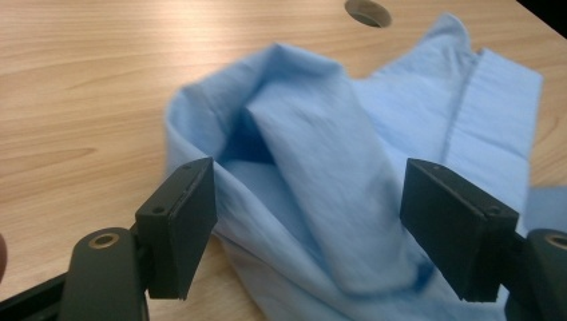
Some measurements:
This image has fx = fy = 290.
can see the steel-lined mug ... no
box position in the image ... not in frame
